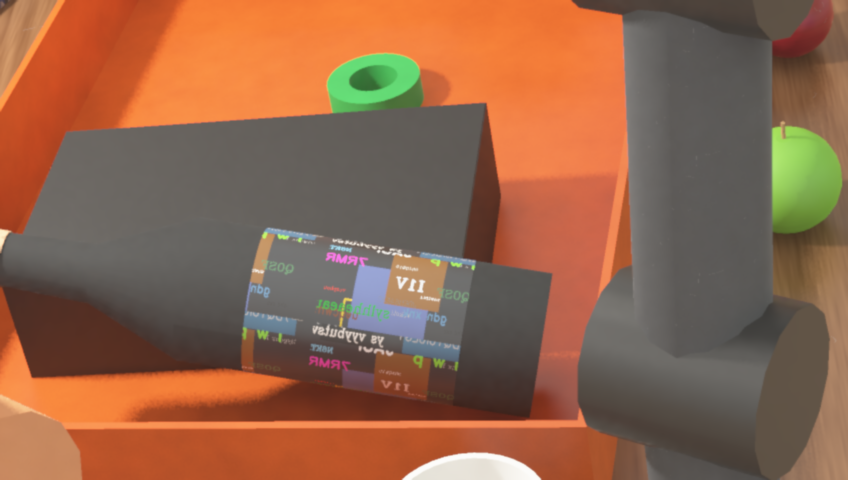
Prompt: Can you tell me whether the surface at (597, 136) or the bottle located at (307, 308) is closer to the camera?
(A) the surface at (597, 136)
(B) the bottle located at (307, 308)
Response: B

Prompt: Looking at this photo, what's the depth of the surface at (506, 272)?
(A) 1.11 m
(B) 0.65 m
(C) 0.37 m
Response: A

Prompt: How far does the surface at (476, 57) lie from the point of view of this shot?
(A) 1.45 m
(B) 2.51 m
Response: A

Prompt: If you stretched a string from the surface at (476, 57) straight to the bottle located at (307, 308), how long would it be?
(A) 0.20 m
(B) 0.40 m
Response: B

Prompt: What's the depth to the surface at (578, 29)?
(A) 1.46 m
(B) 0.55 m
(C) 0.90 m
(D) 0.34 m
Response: A

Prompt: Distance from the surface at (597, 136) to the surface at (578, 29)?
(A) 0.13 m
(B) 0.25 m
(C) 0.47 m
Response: A

